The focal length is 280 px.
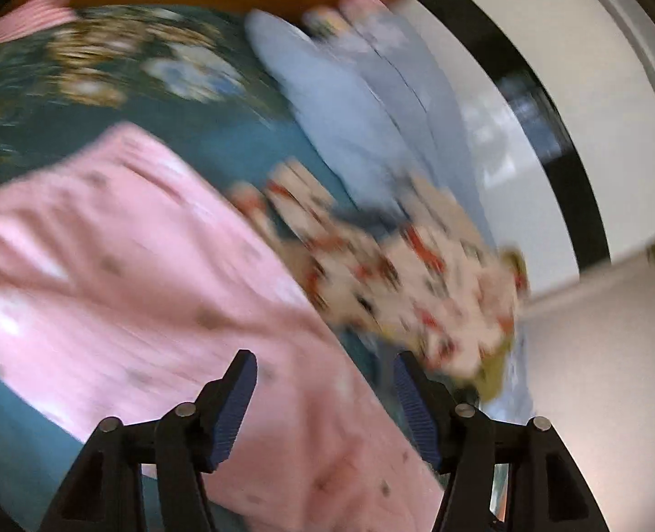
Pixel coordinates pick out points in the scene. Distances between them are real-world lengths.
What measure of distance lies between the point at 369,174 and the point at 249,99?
0.295 m

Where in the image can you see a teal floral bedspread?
[90,79]

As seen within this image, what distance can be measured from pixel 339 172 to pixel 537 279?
176.3 cm

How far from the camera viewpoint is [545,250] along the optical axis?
1.445 meters

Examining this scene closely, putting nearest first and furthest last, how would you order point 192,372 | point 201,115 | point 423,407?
point 423,407
point 192,372
point 201,115

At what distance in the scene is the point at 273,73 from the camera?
547 millimetres

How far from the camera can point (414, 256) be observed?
441 millimetres

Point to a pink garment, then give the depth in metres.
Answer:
(144, 297), 0.220 metres

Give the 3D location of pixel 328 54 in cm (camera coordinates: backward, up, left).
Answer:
(-50.4, 48.1, -0.7)

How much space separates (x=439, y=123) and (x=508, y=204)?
3.237 feet

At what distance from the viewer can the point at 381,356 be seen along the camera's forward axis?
1.320ft

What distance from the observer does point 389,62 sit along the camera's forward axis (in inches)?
29.41

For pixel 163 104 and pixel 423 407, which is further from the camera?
pixel 163 104

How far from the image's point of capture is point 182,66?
0.379 meters

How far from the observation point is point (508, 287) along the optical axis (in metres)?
0.379

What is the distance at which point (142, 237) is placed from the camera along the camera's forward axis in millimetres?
237

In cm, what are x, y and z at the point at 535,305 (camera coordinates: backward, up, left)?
(-266.7, -43.8, -251.8)

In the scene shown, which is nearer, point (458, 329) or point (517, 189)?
point (458, 329)

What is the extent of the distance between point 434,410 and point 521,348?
1.388m
